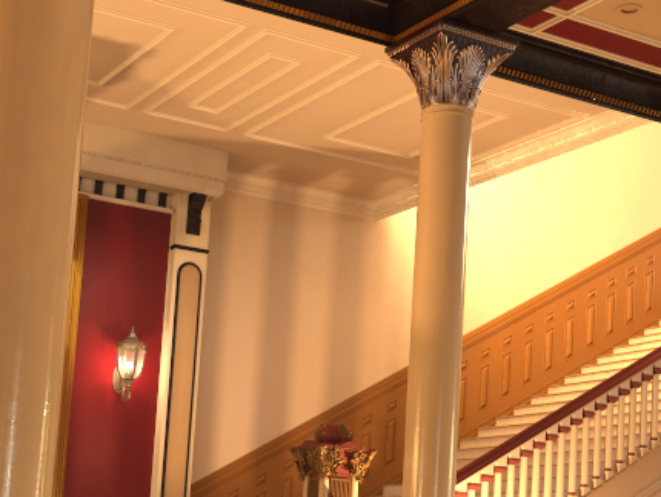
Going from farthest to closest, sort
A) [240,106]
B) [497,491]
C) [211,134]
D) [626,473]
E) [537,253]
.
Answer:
[537,253], [211,134], [240,106], [626,473], [497,491]

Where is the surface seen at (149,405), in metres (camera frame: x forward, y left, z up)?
(13.03, 1.75, -1.55)

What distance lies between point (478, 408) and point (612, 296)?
8.39ft

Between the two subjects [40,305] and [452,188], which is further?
[452,188]

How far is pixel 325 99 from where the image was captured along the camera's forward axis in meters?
12.0

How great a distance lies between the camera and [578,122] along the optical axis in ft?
40.3

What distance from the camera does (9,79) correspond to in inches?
167

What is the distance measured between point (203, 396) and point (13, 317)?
31.6ft

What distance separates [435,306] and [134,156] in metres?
4.97

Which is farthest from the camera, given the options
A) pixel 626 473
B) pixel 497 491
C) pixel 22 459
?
pixel 626 473

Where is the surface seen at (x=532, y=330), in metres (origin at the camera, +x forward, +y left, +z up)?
(16.05, -2.43, -0.99)

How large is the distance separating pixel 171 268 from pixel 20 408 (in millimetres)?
9369

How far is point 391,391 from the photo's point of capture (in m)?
14.8

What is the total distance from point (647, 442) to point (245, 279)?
4484 mm

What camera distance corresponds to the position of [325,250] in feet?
48.2

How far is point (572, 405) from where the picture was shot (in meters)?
11.2

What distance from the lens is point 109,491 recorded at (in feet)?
41.5

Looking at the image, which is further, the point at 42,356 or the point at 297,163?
the point at 297,163

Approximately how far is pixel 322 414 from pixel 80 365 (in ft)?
9.48

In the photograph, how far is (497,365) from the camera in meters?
15.7

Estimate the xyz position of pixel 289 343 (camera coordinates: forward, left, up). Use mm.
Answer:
(14262, 413, -1029)

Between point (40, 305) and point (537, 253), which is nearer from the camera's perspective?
point (40, 305)

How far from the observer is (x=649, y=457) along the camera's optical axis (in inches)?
452
